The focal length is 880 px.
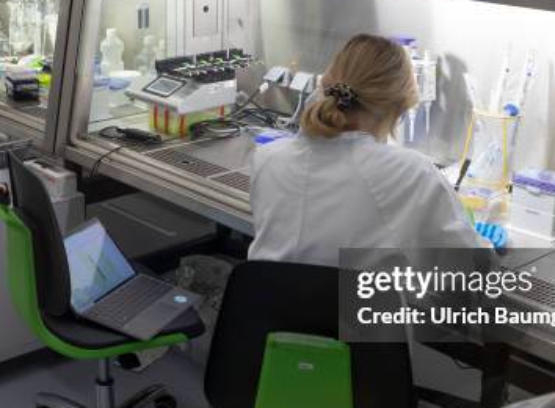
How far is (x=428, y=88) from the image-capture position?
8.54ft

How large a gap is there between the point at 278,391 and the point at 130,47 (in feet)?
5.89

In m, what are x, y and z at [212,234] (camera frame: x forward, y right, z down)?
(3.45, -0.25, 0.12)

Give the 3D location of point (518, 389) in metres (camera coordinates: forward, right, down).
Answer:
(2.09, 0.56, 0.43)

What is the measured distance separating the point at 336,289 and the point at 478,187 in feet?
2.90

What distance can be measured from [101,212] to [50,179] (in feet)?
1.10

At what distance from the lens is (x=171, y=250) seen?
330cm

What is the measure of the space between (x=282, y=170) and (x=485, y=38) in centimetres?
93

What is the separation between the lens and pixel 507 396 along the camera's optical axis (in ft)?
6.93

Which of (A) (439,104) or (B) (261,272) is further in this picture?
(A) (439,104)

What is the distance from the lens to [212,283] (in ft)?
10.5

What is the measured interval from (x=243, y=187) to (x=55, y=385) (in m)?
1.03

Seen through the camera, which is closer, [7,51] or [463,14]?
[463,14]

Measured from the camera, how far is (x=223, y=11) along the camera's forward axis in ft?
10.3

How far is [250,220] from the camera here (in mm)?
2335

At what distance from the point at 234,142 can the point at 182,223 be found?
58 centimetres

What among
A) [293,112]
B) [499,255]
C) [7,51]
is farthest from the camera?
[7,51]

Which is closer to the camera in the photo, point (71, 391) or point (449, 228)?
point (449, 228)

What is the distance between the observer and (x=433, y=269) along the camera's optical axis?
6.08ft

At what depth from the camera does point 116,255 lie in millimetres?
2542

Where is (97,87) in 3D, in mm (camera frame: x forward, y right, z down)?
(3078, -631, -410)

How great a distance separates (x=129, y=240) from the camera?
3.25 metres

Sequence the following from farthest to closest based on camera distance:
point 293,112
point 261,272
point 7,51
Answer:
point 7,51 → point 293,112 → point 261,272
